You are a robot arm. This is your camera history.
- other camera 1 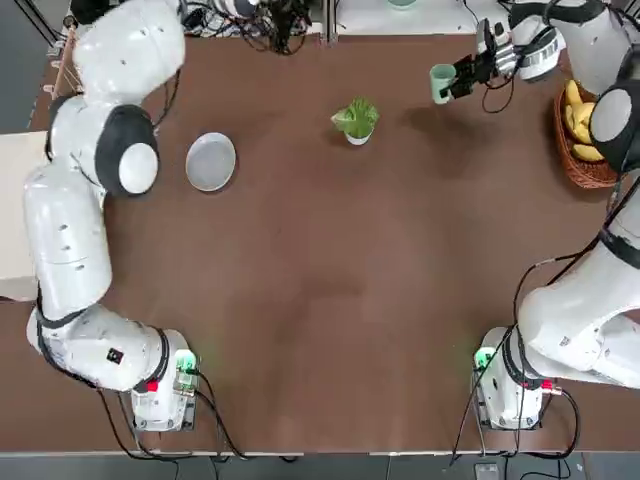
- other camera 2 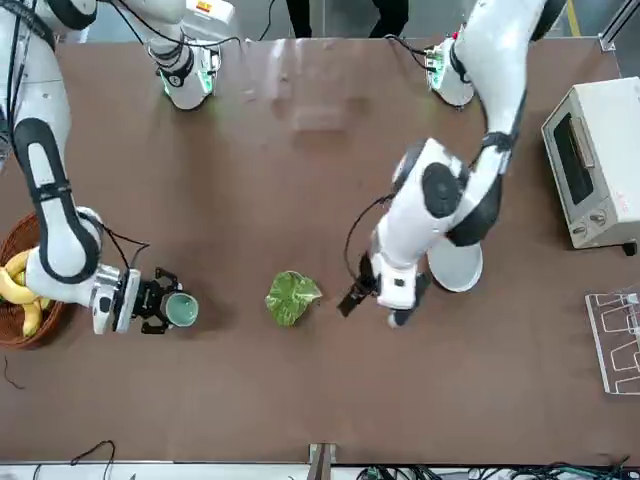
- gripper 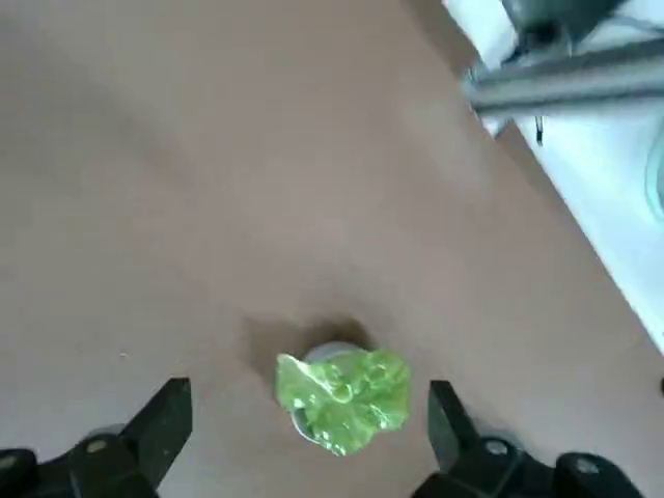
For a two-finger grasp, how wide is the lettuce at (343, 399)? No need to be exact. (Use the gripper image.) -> Approx. 137 mm.
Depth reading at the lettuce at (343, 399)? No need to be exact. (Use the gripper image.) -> Approx. 410 mm.
